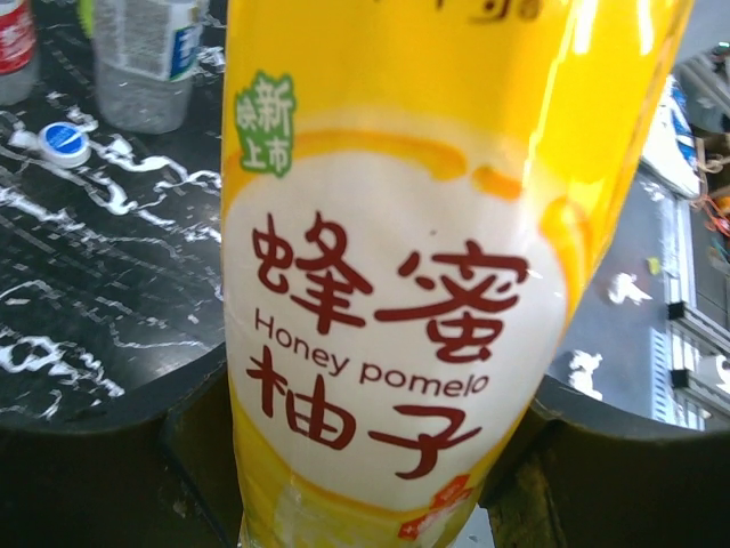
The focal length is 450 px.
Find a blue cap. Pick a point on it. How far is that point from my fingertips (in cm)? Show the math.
Where the fingertips would meet: at (360, 336), depth ≈ 14.9 cm
Blue cap: at (63, 139), depth ≈ 33.0 cm
Forward = object depth − fingertip depth = 33.0 − 14.9 = 18.1 cm
Right of the fingertips ≈ -22.5 cm
Down from the fingertips ≈ -12.3 cm
Distance = √(forward² + right² + down²) = √(18.1² + (-22.5)² + (-12.3)²) = 31.4 cm
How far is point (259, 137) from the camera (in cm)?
5.8
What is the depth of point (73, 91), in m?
0.357
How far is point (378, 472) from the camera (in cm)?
7.0
